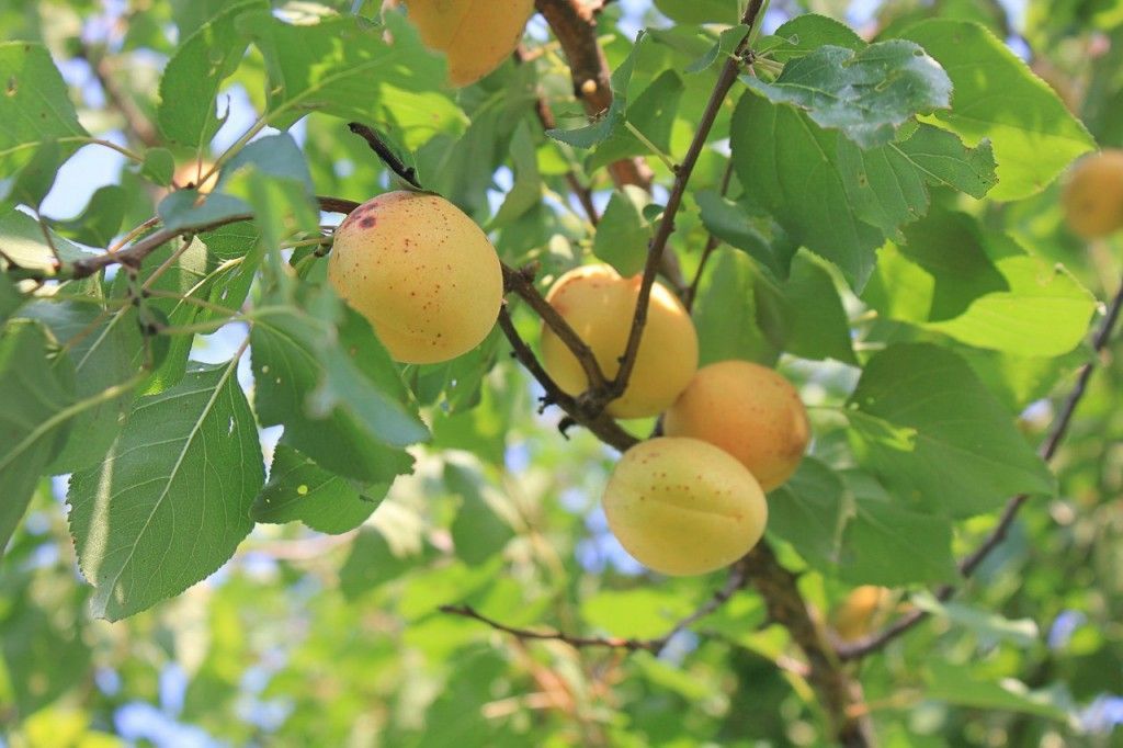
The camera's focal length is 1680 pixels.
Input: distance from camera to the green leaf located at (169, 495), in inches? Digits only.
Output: 15.5
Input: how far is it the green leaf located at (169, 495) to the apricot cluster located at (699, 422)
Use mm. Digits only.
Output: 145
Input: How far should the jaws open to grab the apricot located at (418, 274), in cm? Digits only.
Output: 3.9
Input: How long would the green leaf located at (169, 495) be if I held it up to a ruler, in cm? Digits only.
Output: 6.8
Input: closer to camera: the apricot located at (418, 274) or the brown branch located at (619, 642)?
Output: apricot
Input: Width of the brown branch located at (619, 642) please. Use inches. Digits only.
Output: 0.2
